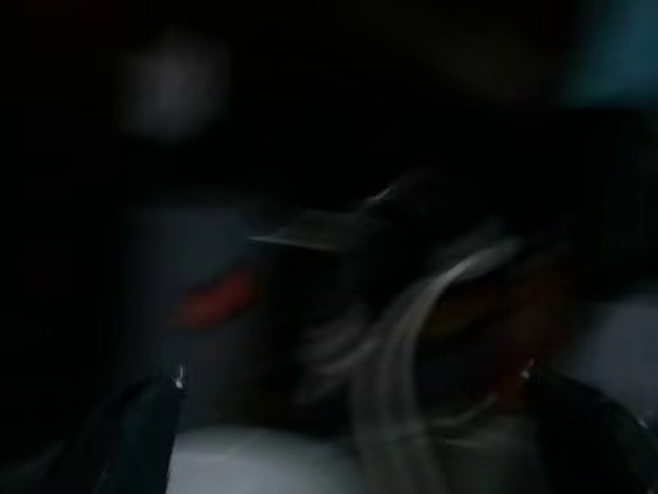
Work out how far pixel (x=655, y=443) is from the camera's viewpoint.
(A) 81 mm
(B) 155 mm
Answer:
A
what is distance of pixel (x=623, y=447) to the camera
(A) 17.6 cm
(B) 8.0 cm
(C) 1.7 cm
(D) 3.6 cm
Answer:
B
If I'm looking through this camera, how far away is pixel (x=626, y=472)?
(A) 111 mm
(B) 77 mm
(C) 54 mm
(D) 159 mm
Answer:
B
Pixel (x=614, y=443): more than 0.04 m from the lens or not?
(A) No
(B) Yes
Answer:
B
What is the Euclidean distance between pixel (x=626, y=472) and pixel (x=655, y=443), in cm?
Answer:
0.7 cm
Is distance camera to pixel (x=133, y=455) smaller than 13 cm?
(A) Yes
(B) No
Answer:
A
